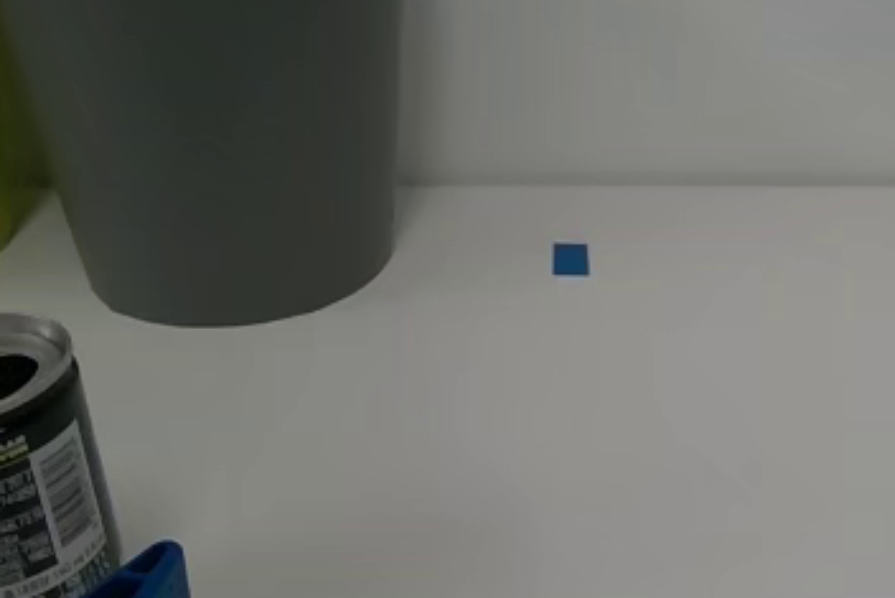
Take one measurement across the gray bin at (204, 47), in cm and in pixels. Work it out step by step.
Physical span: about 16.2 cm
Edge pixels: (19, 57), (397, 57)
Span in the image = 397 - 19 = 378 px
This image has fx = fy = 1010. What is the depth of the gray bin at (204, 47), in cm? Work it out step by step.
Distance = focal length * physical span / span in the image = 1010 * 16.2 / 378 = 43.3 cm
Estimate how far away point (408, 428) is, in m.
0.40
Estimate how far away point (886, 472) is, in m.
0.39
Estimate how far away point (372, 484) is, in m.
0.37
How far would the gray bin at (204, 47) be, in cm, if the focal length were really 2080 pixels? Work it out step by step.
Distance = focal length * physical span / span in the image = 2080 * 16.2 / 378 = 89.1 cm
